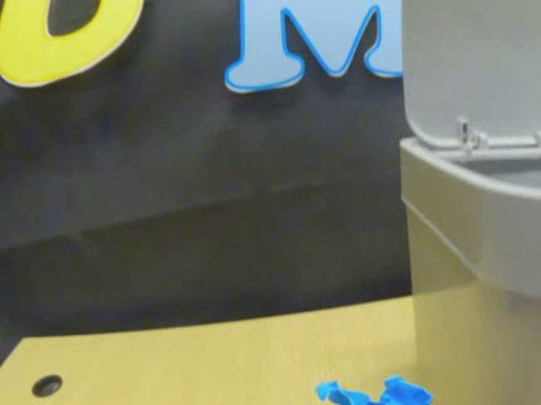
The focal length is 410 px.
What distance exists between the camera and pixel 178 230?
26.98 inches

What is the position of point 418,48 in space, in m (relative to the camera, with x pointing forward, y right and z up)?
(0.306, 0.117, 0.155)

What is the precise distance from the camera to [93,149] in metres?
0.652

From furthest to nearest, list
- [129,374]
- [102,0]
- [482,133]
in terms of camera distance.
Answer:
[102,0], [129,374], [482,133]

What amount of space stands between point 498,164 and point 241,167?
43.0cm

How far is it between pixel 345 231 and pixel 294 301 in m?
0.176

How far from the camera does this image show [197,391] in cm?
46.8

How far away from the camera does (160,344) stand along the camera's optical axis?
60.5 cm

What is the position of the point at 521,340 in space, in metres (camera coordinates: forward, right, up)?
(0.167, 0.128, -0.081)

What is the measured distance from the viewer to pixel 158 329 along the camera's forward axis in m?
0.722

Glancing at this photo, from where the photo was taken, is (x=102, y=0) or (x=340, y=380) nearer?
(x=340, y=380)

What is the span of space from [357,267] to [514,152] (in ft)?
1.440

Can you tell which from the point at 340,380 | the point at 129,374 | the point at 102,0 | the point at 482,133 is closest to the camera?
the point at 482,133

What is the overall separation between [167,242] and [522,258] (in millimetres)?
612

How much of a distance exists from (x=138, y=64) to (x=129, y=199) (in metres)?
0.258

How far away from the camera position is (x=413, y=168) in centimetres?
28.6

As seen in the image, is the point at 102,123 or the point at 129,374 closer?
the point at 129,374

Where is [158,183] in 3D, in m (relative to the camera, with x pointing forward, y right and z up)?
(0.668, -0.191, 0.039)

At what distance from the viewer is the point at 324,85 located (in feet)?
2.108

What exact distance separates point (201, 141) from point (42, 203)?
330 mm

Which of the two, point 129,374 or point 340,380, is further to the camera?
point 129,374

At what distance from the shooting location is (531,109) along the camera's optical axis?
1.026ft

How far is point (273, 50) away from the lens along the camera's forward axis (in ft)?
2.064
